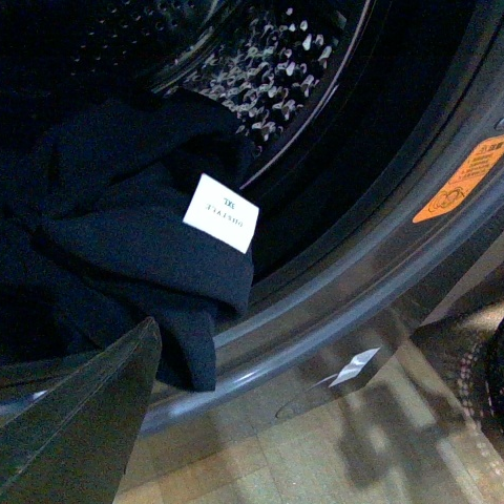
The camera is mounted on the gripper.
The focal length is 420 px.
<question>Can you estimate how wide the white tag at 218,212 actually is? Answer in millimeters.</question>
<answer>Best guess: 37 mm.</answer>
